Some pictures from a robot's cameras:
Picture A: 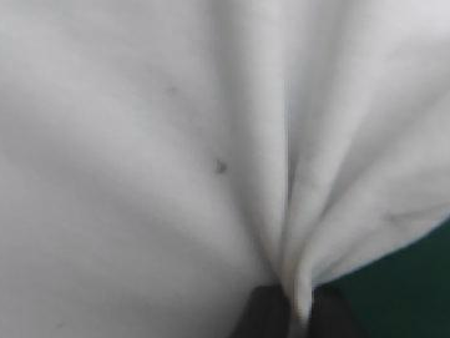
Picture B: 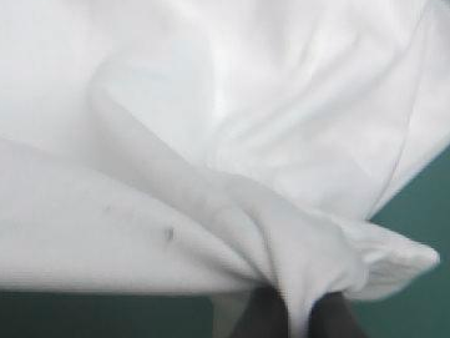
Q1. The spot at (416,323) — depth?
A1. 25.2 centimetres.

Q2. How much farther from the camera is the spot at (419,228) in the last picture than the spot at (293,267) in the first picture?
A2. 13.1 centimetres.

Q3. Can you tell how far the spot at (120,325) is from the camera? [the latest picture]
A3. 26.2 centimetres.

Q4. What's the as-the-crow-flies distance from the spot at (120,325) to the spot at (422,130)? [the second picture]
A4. 15.0 centimetres.

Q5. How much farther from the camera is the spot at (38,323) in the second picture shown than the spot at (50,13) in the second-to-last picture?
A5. 13.9 centimetres.

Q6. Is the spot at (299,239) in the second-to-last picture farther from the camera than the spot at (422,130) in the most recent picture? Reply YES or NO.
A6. NO.

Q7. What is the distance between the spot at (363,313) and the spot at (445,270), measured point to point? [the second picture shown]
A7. 3.9 centimetres.

